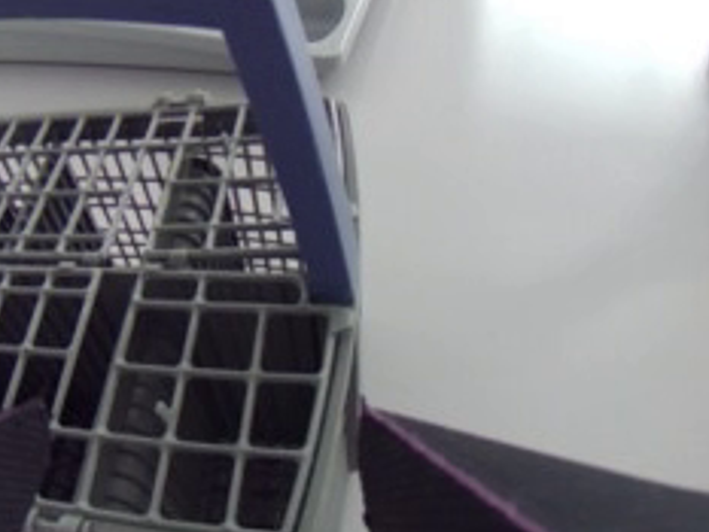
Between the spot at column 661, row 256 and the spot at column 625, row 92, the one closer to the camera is the spot at column 661, row 256.
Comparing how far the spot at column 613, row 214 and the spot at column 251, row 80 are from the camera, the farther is the spot at column 613, row 214.
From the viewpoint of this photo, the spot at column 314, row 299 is 168 mm away.
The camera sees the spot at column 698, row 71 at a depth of 429 mm.
